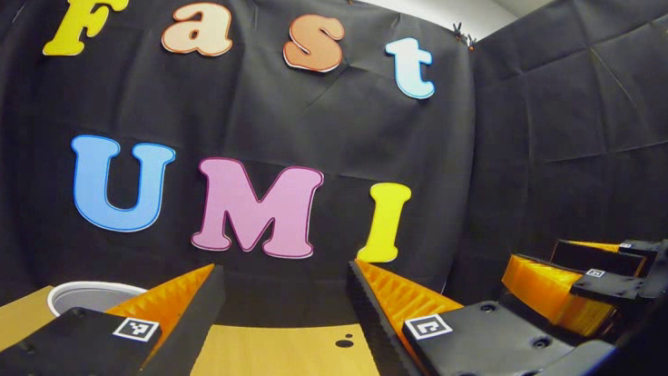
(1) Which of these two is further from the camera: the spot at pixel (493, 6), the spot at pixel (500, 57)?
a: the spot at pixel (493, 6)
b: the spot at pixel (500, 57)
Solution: a
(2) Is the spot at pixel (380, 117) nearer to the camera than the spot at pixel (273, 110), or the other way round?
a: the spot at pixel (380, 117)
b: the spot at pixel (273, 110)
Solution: b
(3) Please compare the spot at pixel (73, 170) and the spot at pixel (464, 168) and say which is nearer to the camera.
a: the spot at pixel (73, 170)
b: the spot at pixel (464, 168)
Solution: a
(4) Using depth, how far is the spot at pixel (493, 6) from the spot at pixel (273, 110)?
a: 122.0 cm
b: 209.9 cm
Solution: b
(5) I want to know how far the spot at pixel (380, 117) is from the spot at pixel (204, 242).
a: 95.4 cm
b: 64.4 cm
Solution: b
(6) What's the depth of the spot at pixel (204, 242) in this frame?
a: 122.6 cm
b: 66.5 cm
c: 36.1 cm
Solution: b
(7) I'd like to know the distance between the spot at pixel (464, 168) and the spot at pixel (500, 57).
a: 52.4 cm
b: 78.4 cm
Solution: a
